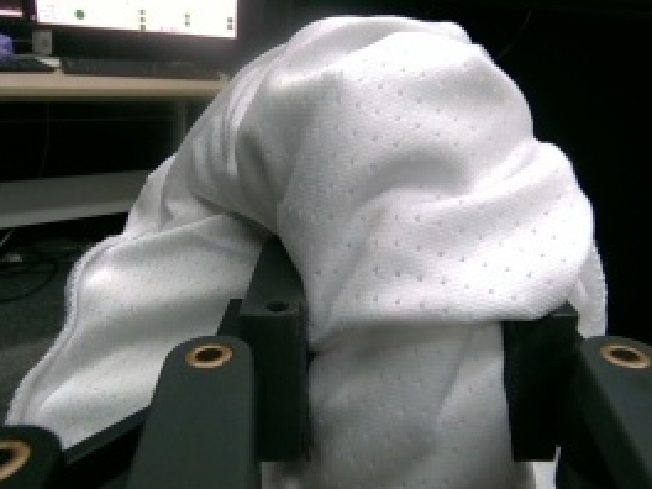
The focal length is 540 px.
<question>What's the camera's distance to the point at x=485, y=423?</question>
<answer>~78 millimetres</answer>
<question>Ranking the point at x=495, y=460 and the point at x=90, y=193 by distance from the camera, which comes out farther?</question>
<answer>the point at x=90, y=193</answer>
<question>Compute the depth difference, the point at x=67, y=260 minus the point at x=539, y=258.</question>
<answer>~1852 millimetres</answer>
